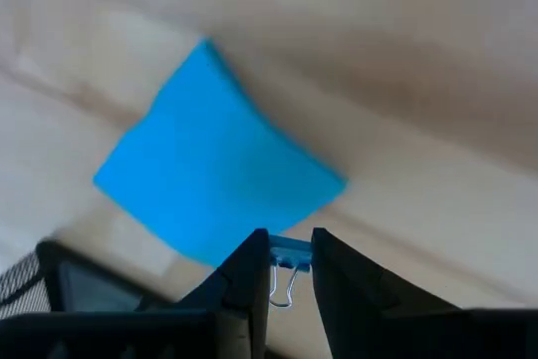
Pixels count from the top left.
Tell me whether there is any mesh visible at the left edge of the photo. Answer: Yes, some mesh is visible at the left edge.
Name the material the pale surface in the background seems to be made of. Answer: Light-coloured wood
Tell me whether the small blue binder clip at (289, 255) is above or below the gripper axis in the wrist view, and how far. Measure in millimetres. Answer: Down 1mm
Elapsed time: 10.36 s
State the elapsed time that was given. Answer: The elapsed time is 10.36 s.
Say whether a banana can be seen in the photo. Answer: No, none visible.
